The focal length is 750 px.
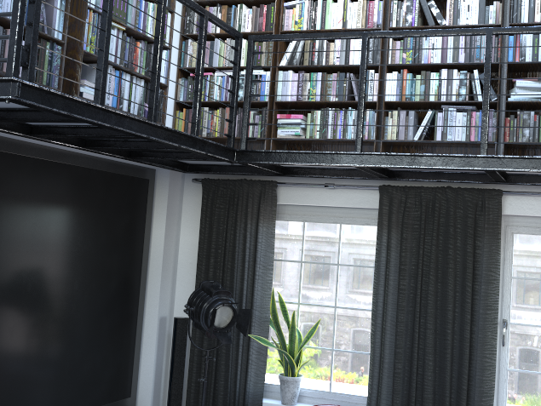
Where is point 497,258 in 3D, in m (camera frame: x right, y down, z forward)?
(1.66, 0.41, 5.44)

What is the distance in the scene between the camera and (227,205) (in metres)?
6.29

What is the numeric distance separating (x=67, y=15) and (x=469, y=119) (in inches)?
112

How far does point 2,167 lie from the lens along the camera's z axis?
4783mm

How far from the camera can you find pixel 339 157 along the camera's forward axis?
5.08 meters

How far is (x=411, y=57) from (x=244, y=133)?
55.3 inches

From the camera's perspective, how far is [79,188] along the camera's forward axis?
5.48 meters

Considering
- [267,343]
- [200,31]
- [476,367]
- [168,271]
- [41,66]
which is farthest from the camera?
[168,271]

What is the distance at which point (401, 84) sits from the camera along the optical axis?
5617 millimetres

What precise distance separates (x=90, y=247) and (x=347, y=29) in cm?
254

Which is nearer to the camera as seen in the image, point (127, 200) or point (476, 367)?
point (476, 367)

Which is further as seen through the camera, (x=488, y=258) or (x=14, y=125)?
(x=488, y=258)

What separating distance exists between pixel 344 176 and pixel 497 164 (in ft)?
5.01

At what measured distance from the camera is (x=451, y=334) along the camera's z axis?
5.49 meters

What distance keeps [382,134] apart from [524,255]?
1406mm

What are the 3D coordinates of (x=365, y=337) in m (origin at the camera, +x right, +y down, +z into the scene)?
(0.76, 1.07, 6.01)

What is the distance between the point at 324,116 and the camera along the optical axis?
5.86 m

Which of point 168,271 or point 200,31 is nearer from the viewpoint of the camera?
point 200,31

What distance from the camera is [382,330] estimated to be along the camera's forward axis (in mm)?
5720

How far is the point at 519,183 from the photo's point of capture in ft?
17.7

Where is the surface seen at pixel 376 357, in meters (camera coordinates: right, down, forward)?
(0.81, 1.18, 5.73)

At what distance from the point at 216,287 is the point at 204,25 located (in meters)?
1.90

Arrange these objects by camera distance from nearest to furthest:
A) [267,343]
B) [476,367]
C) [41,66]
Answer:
[41,66] < [476,367] < [267,343]
